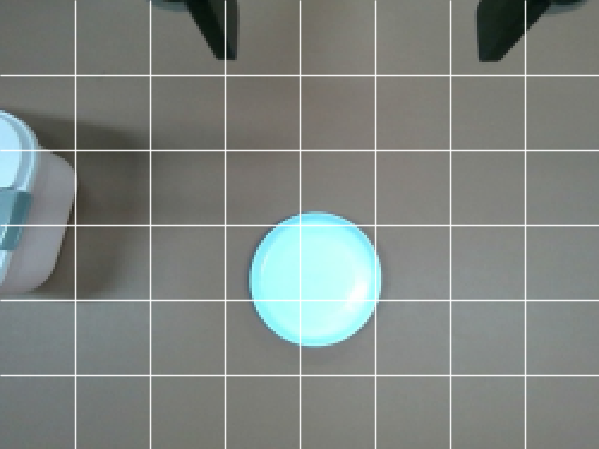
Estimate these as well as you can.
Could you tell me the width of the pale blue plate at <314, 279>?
18.3 centimetres
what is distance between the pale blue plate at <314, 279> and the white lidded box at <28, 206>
Straight line: 35.8 centimetres.
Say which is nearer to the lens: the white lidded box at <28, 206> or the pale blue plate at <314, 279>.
It looks like the white lidded box is nearer.
